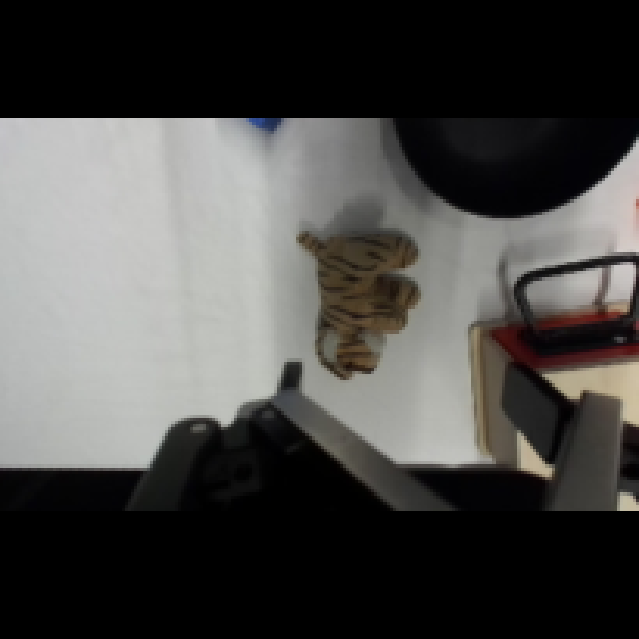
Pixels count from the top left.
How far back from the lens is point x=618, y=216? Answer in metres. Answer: 0.329 m
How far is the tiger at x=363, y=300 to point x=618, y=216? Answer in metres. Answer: 0.244 m
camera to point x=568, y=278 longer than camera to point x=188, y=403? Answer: No
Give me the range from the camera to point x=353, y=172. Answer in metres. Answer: 0.331 m
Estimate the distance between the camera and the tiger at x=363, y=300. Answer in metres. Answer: 0.307 m
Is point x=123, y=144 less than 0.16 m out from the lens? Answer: No
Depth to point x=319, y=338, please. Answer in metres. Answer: 0.344 m
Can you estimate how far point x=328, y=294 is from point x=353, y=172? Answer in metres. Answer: 0.111 m
